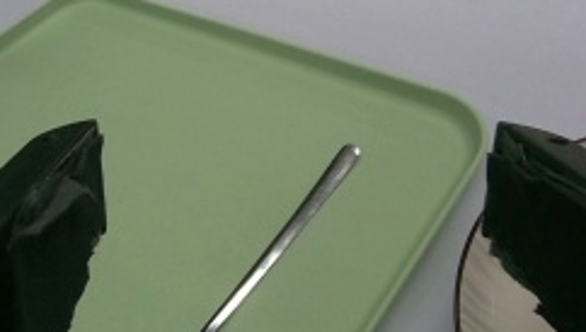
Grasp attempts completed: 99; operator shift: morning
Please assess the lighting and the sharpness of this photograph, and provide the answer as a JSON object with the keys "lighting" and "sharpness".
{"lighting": "dim and soft", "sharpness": "slightly soft"}
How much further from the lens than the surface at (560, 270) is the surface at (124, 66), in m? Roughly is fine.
0.29 m
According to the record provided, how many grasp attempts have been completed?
99 grasp attempts
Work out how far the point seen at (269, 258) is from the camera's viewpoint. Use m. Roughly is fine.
0.25 m
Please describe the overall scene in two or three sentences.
A green tray with a raised rim rests on a pale surface, and a slender metal handle lies on it. Two dark gripper fingers enter the view from the left and right edges. Part of a cream-coloured, ribbed object with a dark rim is visible at the lower right.
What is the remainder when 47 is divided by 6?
The remainder is 5.
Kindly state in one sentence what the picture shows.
The picture shows a shiny metal utensil handle on a green tray, seen between two dark gripper fingers, with part of a pale, dark-rimmed object at the lower right.
